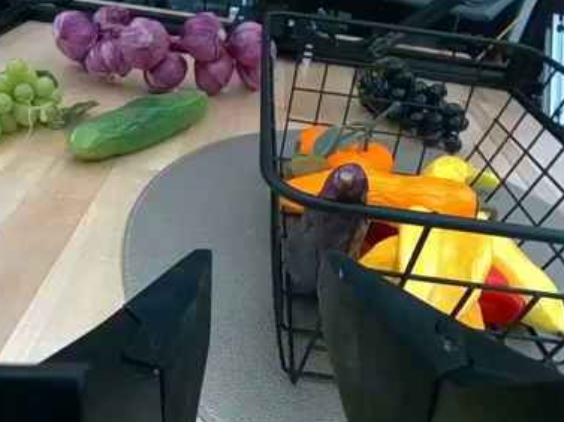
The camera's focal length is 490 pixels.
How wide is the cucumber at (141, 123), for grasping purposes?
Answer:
4 cm
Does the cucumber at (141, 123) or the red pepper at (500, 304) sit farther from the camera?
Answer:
The cucumber
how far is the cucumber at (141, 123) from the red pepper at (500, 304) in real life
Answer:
30 cm
